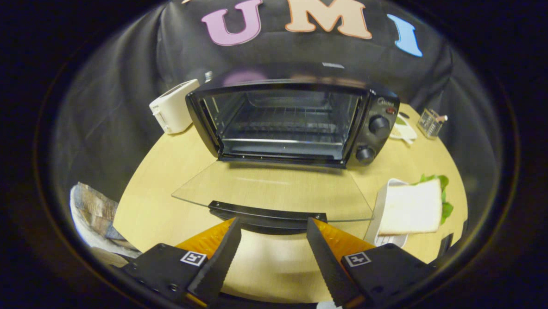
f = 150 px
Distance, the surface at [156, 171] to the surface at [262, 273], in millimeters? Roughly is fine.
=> Best guess: 401 mm.
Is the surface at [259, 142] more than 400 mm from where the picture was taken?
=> No
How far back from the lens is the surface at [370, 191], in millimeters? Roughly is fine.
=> The depth is 264 mm.
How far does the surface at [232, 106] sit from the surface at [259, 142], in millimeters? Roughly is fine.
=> It's about 119 mm.
